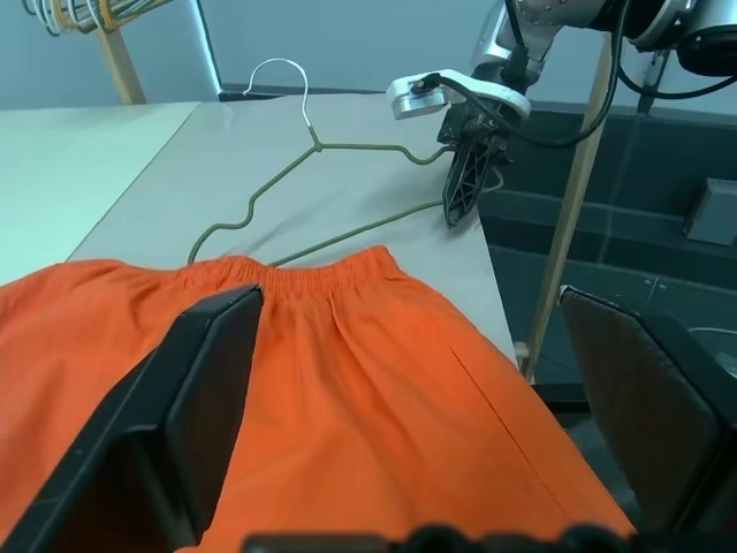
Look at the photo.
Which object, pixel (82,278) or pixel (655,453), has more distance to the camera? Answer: pixel (82,278)
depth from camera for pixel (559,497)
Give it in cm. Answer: 20.8
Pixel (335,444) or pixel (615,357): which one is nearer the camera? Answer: pixel (615,357)
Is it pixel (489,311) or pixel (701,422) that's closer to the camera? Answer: pixel (701,422)
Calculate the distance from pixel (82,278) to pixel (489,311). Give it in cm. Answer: 31.7
